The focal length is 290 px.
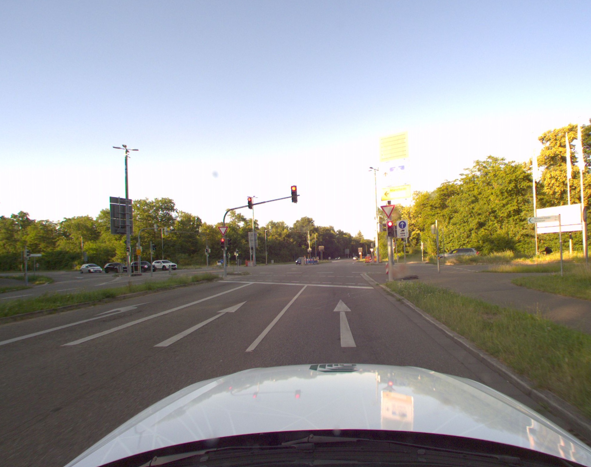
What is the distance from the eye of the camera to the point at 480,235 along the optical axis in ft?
145

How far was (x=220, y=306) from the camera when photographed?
888 centimetres

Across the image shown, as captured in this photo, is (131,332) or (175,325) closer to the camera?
(131,332)

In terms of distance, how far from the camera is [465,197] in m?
46.9

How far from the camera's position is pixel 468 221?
4715 cm

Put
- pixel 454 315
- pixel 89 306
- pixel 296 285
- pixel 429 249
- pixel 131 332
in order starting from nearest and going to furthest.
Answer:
pixel 454 315
pixel 131 332
pixel 89 306
pixel 296 285
pixel 429 249

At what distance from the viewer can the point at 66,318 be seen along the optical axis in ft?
26.0

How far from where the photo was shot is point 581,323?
15.2 feet

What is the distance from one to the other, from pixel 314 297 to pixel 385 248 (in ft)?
202

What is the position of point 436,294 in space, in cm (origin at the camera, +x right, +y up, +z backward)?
(394, -167, -746)

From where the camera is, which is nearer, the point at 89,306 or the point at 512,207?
the point at 89,306

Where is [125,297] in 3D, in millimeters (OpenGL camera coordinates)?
(-6326, -2427, -11554)

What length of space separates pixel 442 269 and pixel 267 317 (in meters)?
17.9

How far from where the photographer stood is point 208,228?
81549mm

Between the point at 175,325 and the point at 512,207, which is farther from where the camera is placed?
the point at 512,207

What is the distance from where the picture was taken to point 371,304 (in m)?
8.34

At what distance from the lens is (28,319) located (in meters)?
8.06

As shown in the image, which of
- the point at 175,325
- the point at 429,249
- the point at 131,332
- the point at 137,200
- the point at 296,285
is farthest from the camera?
the point at 137,200

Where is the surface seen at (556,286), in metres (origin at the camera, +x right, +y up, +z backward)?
(8.47, -1.67, -8.24)

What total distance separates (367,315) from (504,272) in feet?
44.2

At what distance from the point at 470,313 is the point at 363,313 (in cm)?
250

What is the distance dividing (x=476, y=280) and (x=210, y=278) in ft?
49.5

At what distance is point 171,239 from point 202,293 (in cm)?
7499
